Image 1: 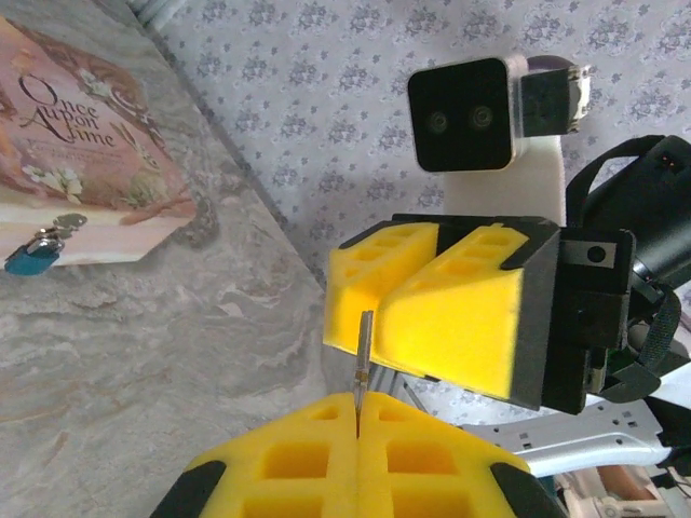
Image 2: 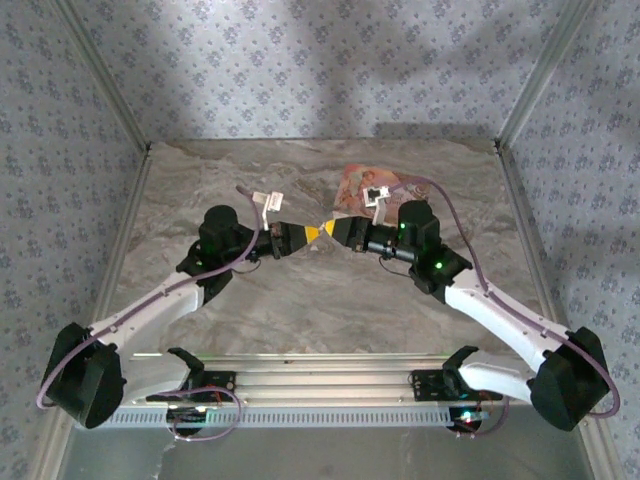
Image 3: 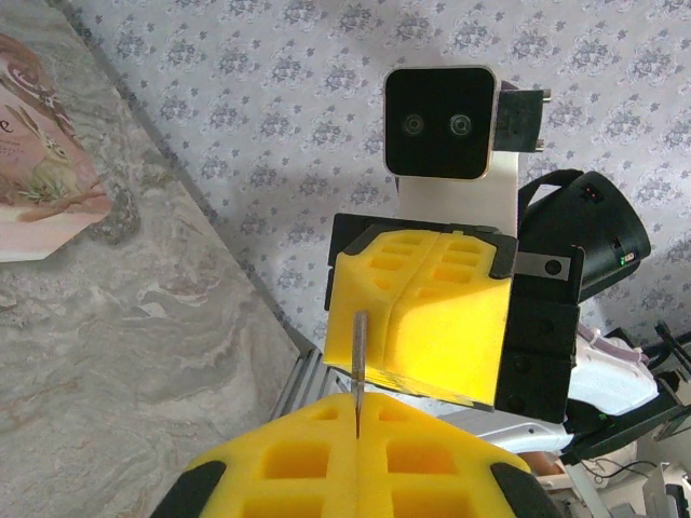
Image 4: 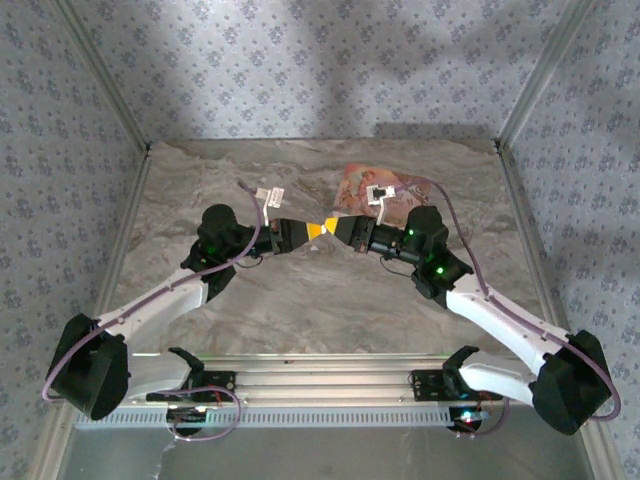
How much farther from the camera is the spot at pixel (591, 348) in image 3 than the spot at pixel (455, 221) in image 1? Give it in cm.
18.1
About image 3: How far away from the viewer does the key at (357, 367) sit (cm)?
9.0
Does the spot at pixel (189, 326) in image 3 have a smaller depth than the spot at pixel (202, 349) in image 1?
No
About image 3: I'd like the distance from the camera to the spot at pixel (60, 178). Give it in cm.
33.2
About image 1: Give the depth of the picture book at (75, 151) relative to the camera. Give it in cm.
31.5
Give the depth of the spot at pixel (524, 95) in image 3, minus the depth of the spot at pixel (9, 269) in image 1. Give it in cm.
-13.9
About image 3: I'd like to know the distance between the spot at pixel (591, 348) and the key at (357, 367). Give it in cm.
33.5
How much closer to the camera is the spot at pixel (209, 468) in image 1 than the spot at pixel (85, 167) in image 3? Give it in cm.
30.2
